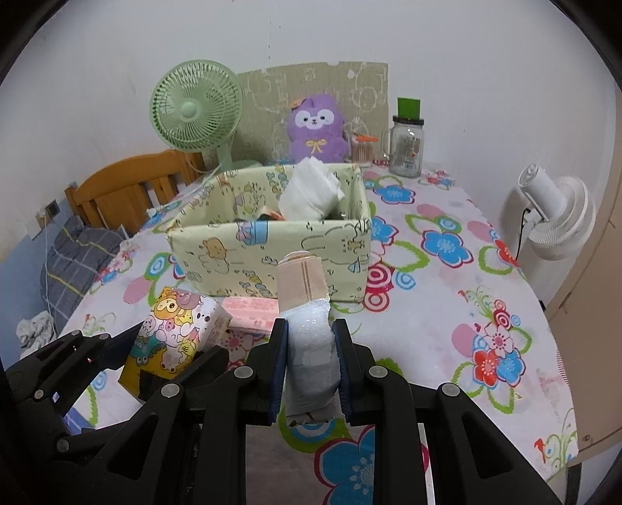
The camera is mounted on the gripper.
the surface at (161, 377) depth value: 10.2 cm
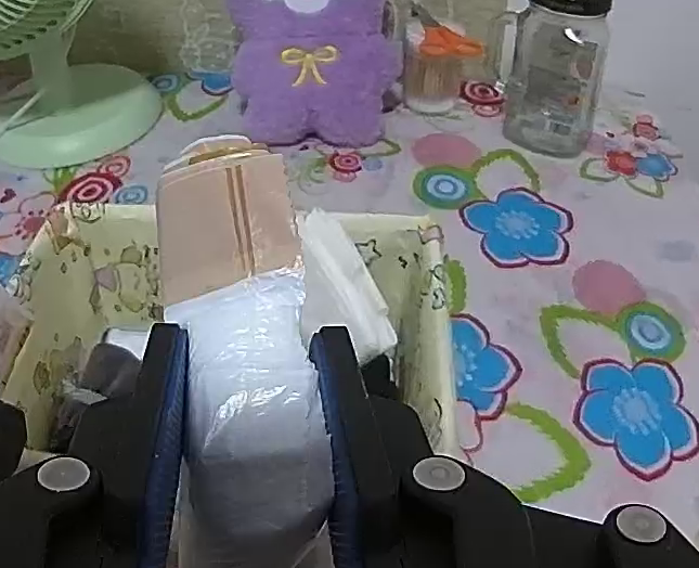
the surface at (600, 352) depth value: 39.0 cm
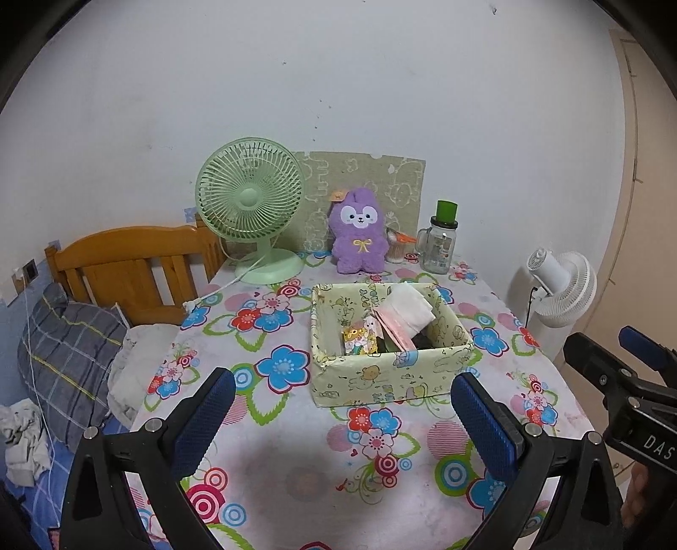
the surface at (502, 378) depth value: 35.4 cm
